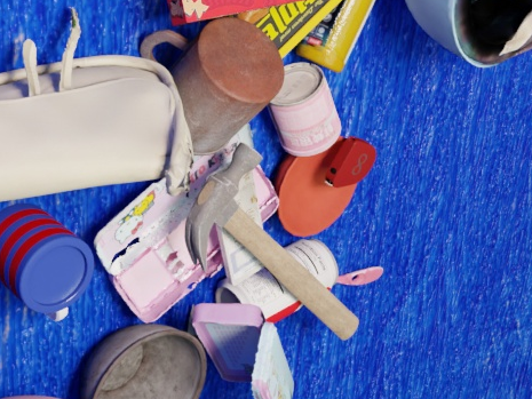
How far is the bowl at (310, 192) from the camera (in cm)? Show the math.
Endpoints: (316, 154), (316, 234)
Actual size ~ 9.0 cm
Size in pixels = 234 - 154 = 80 px
Focal length ~ 1050 px
Depth = focal length * actual size / size in pixels = 1050 * 9.0 / 80 = 118.1 cm
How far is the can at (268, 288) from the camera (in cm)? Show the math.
Endpoints: (217, 301), (324, 243)
Actual size ~ 13.7 cm
Size in pixels = sqrt((324 - 217)**2 + (301 - 243)**2) = 122 px
Depth = focal length * actual size / size in pixels = 1050 * 13.7 / 122 = 117.9 cm
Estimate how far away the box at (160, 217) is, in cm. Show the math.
Endpoints: (112, 284), (259, 165)
Actual size ~ 19.1 cm
Size in pixels = sqrt((259 - 112)**2 + (284 - 165)**2) = 189 px
Depth = focal length * actual size / size in pixels = 1050 * 19.1 / 189 = 106.1 cm
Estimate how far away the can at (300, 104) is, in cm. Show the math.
Endpoints: (288, 64), (317, 154)
Actual size ~ 9.8 cm
Size in pixels = sqrt((317 - 288)**2 + (154 - 64)**2) = 95 px
Depth = focal length * actual size / size in pixels = 1050 * 9.8 / 95 = 108.3 cm
